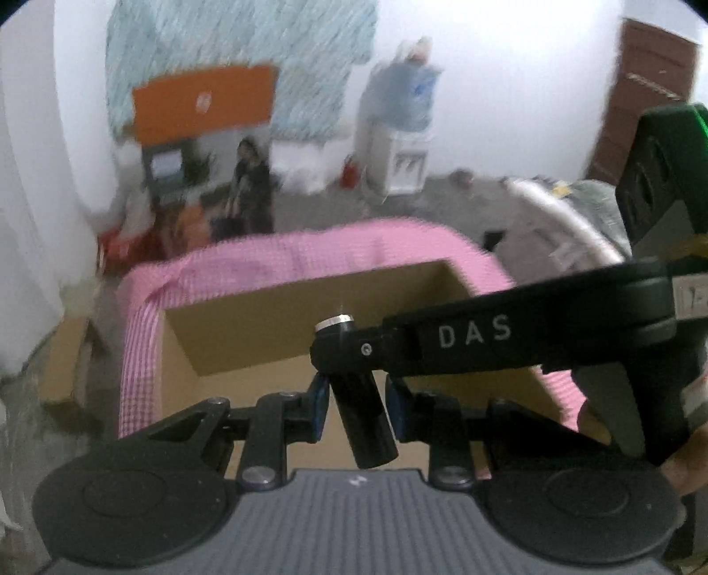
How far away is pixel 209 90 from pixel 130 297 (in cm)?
73.8

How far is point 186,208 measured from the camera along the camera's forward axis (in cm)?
102.6

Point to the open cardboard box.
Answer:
(310, 319)

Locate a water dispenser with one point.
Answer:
(407, 137)

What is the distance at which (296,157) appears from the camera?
5.585 feet

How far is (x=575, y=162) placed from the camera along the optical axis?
234.0 centimetres

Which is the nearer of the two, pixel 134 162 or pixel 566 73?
pixel 134 162

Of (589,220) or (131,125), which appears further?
(131,125)

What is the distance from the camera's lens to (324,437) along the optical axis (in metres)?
0.322

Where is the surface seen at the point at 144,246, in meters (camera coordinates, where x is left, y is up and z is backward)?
(0.863, 0.228, -1.119)

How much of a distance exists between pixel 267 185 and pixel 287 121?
0.676 m

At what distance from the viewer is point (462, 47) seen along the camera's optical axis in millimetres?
1451

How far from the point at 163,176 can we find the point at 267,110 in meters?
0.405

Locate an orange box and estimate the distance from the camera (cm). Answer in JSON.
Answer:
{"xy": [204, 100], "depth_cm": 79.2}

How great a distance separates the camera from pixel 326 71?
140.6 centimetres

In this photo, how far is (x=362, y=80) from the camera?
1496 millimetres

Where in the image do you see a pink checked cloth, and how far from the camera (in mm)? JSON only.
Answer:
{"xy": [310, 252], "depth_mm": 520}

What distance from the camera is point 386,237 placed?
57.6 centimetres

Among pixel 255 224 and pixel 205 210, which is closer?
pixel 205 210

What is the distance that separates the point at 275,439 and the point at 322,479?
2.1 cm

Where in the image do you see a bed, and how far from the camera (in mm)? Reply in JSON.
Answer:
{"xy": [575, 208], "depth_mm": 691}

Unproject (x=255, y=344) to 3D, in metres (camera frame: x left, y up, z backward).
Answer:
(0.116, -0.048, -0.357)
